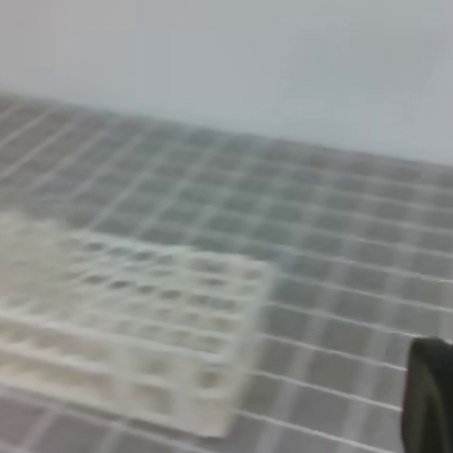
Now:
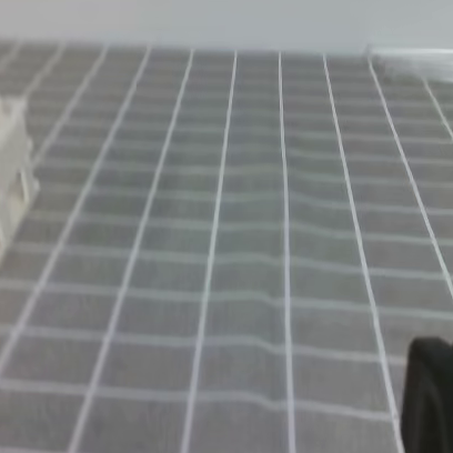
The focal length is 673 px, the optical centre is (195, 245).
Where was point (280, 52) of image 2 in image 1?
out of view
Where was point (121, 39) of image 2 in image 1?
[350, 147]
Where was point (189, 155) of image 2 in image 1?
[417, 316]
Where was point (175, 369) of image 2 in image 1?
out of view
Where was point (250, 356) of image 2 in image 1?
out of view
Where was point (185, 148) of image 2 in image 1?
[414, 304]
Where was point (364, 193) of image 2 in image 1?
out of view
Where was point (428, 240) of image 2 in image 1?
out of view
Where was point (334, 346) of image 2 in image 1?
out of view
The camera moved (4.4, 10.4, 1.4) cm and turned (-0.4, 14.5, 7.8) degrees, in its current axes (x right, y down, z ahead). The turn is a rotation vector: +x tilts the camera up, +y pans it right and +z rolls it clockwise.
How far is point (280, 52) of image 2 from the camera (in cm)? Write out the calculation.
In image 1: out of view, so can't triangulate
Depth ≈ 72.7 cm
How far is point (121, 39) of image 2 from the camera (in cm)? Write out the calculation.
In image 1: (350, 147)
Lens distortion: small
With the camera's turn undone = (350, 147) rotated by (0.4, -14.5, -7.8) degrees = (163, 136)
Parallax in y = 136 - 39 = 97 px
Pixels from centre = 136 - 245 = -109 px
Depth = (focal length * move down - pixels from centre * move ahead) / parallax = (673 * 10.4 - (-109) * 1.4) / 97 = (6999.2 - (-152.6)) / 97 = 7151.8 / 97 = 73.7 cm
